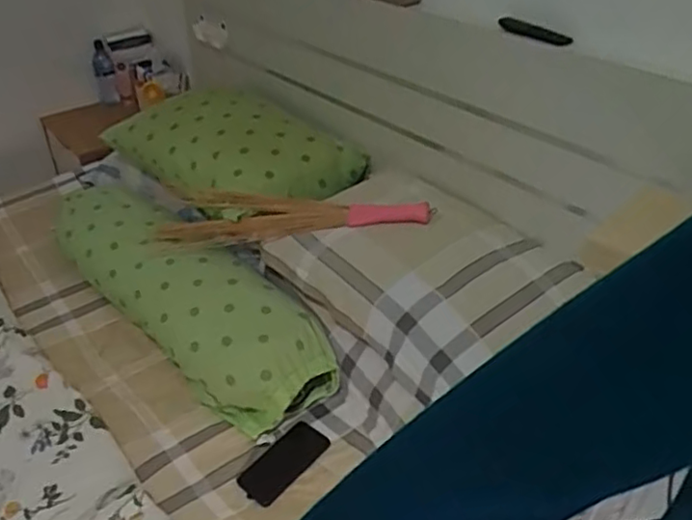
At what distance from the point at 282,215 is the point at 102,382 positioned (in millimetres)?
490

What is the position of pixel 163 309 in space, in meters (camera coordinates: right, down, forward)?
(-0.369, 0.099, 1.261)

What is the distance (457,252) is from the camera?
1.133 m

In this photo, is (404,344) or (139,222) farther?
(139,222)

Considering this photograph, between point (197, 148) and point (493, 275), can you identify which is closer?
point (493, 275)

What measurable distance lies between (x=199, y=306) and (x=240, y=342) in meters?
0.128

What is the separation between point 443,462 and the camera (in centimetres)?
47.0

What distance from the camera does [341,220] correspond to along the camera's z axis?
1282mm

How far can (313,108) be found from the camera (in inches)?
59.79

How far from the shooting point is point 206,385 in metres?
1.192

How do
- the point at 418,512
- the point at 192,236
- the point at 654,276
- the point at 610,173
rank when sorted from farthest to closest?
the point at 610,173
the point at 192,236
the point at 418,512
the point at 654,276

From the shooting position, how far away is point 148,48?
216.2 cm

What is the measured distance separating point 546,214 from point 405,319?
0.734 meters

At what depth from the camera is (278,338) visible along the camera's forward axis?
116.3 centimetres

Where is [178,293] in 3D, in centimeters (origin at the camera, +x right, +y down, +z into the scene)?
(-34.0, 6.9, 127.2)

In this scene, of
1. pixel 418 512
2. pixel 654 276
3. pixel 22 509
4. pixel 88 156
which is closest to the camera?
pixel 654 276

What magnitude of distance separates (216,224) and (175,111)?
37.9 centimetres

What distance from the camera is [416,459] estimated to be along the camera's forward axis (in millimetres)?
478

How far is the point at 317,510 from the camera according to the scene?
0.512 m

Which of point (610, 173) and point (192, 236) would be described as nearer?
point (192, 236)

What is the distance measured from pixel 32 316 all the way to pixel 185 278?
413 mm

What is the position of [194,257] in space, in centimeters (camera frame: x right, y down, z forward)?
(-32.2, -0.6, 132.6)

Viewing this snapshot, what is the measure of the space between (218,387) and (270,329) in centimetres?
14.6
